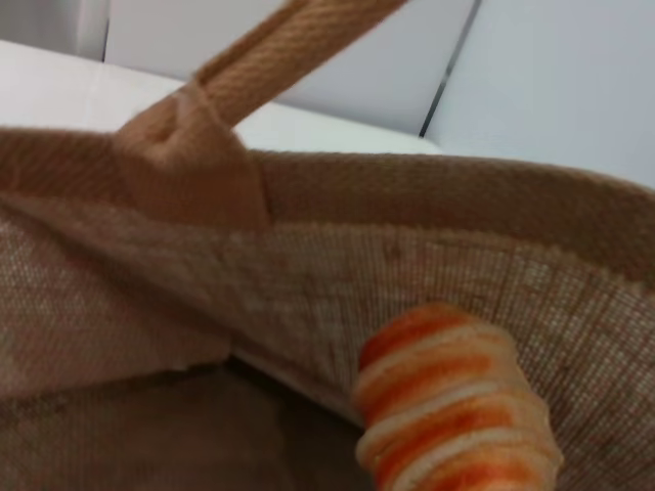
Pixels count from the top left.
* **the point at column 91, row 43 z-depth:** 0.692 m
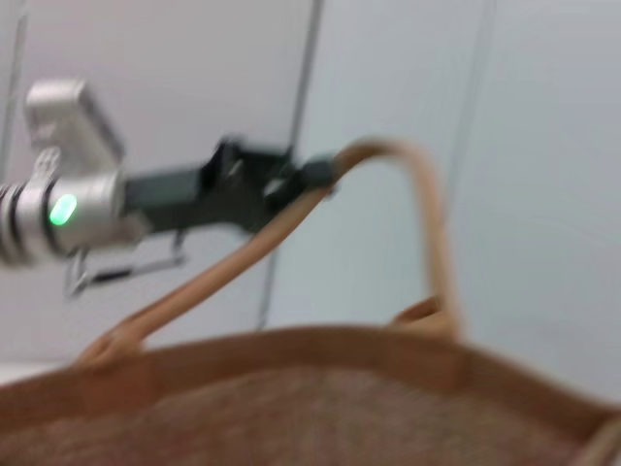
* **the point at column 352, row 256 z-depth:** 0.806 m
